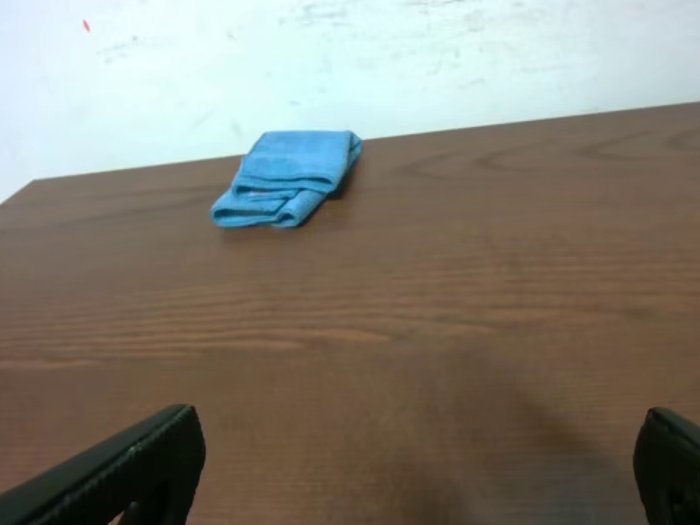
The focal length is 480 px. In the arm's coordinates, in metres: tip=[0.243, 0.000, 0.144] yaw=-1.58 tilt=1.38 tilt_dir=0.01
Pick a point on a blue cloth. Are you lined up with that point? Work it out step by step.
Blue cloth: pixel (296, 165)
Where the gripper would land if lowered straight down: below the picture
Gap right in the picture ~ -0.136 m
Gap up in the picture ~ 0.392 m
Picture right, in the arm's axes = (cos(yaw), sin(yaw)) = (cos(-1.58), sin(-1.58)) = (-0.009, -1.000)
Picture up, in the arm's axes = (-sin(yaw), cos(yaw)) = (1.000, -0.009)
Move = gap right * picture right + gap up * picture up = -0.136 * (-0.009, -1.000) + 0.392 * (1.000, -0.009) = (0.393, 0.132) m
Goal = tip + move = (0.243, 0.000) + (0.393, 0.132) = (0.636, 0.132) m
Length of the move = sqrt(0.393**2 + 0.132**2) = 0.415 m
Lined up (within 0.02 m)? 0.415 >= 0.02, so no
